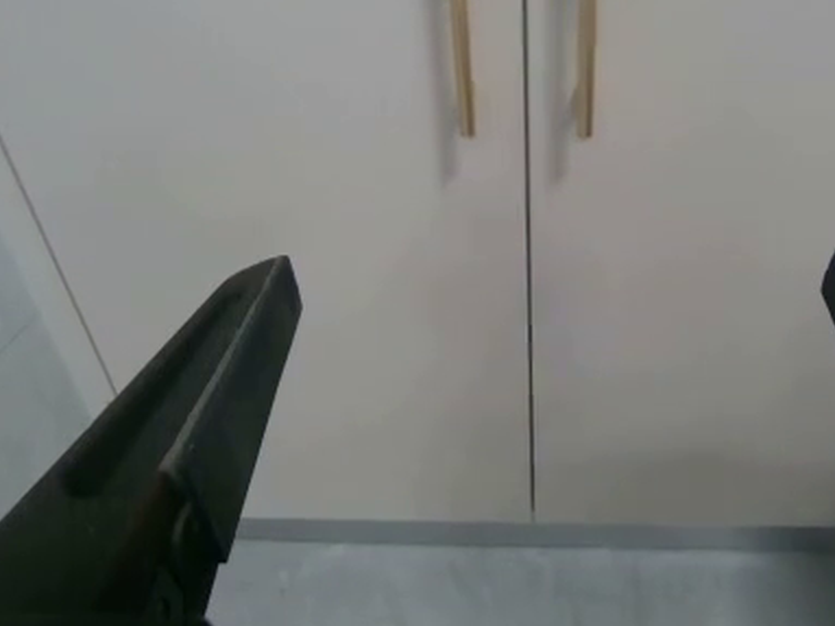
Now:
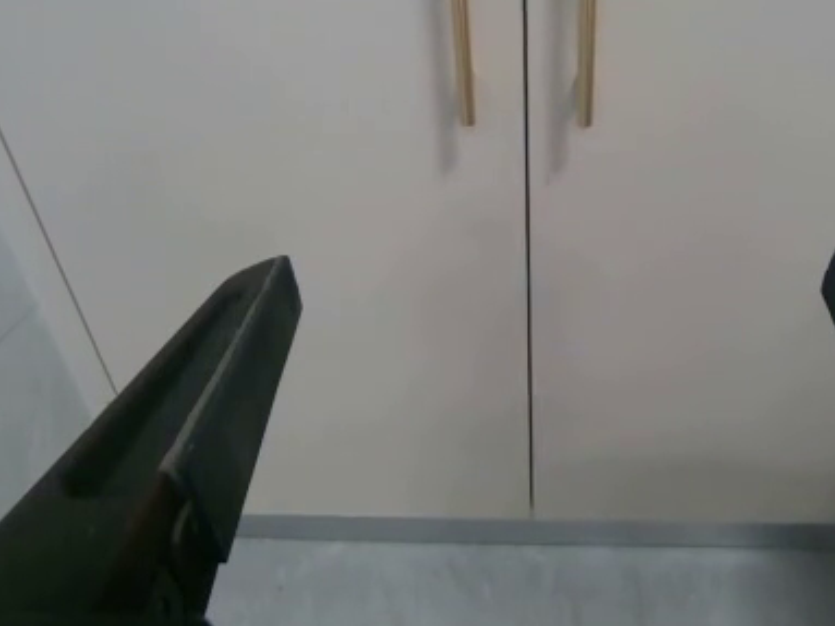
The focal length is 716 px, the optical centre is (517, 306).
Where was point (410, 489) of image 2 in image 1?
[412, 493]
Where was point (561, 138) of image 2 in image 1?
[561, 147]
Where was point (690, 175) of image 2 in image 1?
[690, 183]
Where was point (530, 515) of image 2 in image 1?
[531, 518]
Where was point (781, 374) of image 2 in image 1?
[781, 379]
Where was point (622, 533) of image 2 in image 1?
[622, 535]
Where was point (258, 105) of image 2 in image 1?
[258, 114]
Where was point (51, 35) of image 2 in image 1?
[50, 45]
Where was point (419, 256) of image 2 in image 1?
[420, 263]
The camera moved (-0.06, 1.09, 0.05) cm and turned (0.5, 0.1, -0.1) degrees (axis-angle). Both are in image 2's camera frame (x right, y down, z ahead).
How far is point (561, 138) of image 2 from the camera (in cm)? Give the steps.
Match in image 1: (561, 147)
Lens distortion: small
Corrected for the turn = (561, 147) rotated by (-0.5, -0.1, 0.1) degrees = (560, 154)
Shift in y = 154 − 138 = 16 px
Pixels from centre = 154 − 306 = -152 px
Depth = (focal length × move down − pixels from centre × move ahead) ÷ shift = (716 × 1.09 − (-152) × 0.05) ÷ 16 = (780.44 − (-7.6)) ÷ 16 = 788.04 ÷ 16 = 49.3 cm
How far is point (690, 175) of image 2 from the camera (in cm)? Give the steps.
Match in image 1: (690, 183)
Lens distortion: small
Corrected for the turn = (690, 183) rotated by (-0.5, -0.1, 0.1) degrees = (689, 190)
Shift in y = 190 − 175 = 15 px
Pixels from centre = 190 − 306 = -116 px
Depth = (focal length × move down − pixels from centre × move ahead) ÷ shift = (716 × 1.09 − (-116) × 0.05) ÷ 15 = (780.44 − (-5.8)) ÷ 15 = 786.24 ÷ 15 = 52.4 cm
